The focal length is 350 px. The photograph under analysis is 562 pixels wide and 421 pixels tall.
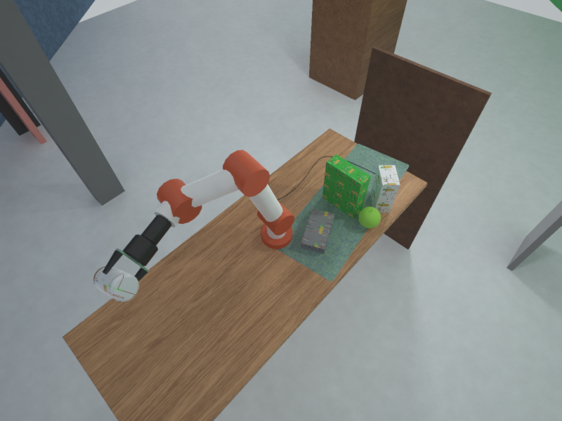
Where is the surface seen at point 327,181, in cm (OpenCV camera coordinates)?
(18.3, -11.4, 136.6)

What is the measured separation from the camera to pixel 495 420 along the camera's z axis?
174.9 cm

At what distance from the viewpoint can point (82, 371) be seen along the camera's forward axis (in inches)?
75.92

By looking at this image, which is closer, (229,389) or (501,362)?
(229,389)

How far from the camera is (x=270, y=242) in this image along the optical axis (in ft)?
4.247

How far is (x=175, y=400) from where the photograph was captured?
1018mm

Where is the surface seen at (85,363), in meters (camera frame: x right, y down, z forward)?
(-0.608, 0.477, 1.084)

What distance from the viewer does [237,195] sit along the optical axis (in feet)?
8.748

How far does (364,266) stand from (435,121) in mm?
1036

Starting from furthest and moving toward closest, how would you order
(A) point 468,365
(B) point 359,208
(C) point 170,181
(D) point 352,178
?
(A) point 468,365 → (B) point 359,208 → (D) point 352,178 → (C) point 170,181

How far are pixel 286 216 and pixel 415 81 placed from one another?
3.039 feet

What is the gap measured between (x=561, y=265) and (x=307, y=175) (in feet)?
6.274

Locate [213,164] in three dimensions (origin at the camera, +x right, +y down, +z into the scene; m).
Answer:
(-0.552, -0.379, 2.870)

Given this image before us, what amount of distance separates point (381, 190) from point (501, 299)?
1.414m

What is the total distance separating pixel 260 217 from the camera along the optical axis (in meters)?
1.241

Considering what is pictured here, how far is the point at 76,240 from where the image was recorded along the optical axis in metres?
2.450

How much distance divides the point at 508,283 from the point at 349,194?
1.548 m

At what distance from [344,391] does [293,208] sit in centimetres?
108.6

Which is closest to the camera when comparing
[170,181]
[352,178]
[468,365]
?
[170,181]

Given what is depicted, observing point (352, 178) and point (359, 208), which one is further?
point (359, 208)

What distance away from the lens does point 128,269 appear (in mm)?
2302

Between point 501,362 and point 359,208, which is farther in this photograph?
point 501,362

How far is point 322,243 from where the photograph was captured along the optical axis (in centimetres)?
128.5
